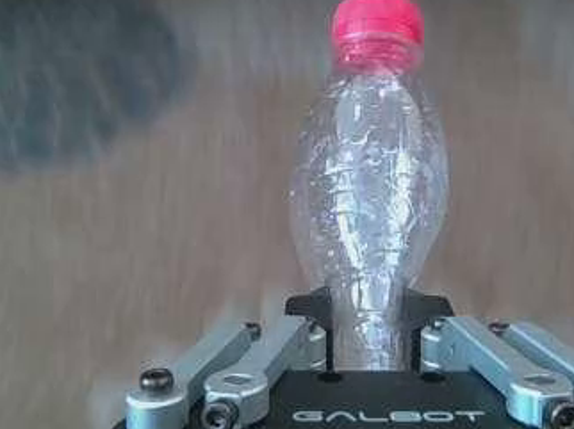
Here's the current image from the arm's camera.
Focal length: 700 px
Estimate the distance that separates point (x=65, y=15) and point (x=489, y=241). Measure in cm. Somewhere around 57.0 centimeters.
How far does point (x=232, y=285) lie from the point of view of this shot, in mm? Around 548 millimeters.
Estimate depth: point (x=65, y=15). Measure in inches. Looks like 33.0 inches.
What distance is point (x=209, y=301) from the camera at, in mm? Roughly 536 millimeters from the viewpoint.
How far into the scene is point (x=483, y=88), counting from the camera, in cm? 76.0 centimeters.
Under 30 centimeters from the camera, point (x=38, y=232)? no
